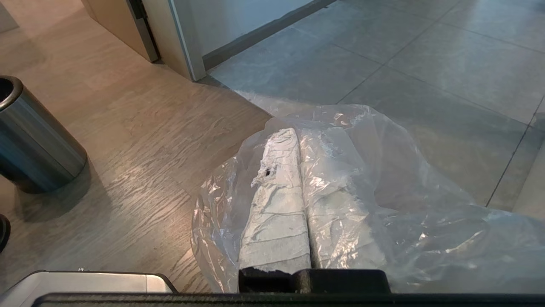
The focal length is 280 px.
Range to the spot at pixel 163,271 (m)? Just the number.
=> 0.75
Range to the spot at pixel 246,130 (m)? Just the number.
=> 1.06
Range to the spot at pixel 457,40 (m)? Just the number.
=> 1.47
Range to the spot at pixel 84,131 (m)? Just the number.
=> 1.09
